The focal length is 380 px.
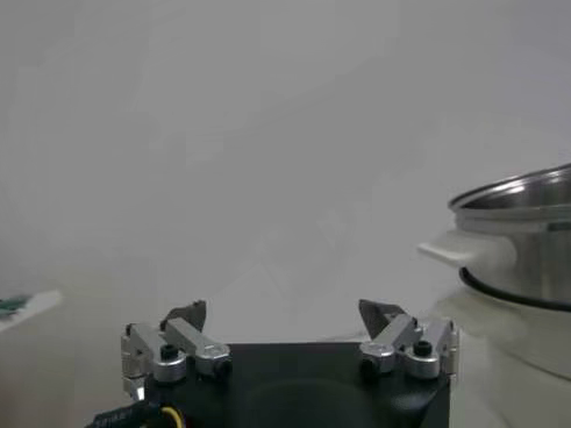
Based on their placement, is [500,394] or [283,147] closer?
[500,394]

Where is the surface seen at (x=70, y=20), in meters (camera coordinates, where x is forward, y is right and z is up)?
(0.641, -0.373, 0.335)

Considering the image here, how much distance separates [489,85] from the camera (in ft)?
2.135

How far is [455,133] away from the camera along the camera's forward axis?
25.80 inches

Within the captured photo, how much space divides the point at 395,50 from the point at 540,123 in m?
0.265

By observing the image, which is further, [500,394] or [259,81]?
[259,81]

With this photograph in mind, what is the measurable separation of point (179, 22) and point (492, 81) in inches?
20.81

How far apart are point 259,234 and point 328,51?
326 millimetres

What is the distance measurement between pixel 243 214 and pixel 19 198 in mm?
410

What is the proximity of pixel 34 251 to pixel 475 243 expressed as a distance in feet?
2.314

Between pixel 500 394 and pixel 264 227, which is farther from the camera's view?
pixel 264 227

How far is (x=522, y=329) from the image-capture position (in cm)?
30.7

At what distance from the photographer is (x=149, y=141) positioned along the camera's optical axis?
2.139 feet

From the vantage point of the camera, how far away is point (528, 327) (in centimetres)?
30.3

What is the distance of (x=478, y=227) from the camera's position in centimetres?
32.8

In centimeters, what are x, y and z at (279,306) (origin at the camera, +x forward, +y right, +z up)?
(67.4, -1.1, -16.3)

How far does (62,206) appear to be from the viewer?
2.167 ft

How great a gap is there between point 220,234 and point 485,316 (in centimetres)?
44.2

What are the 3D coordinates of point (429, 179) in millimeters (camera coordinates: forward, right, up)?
(660, 240, 57)

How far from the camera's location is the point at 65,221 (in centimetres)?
66.2

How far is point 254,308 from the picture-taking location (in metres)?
0.674
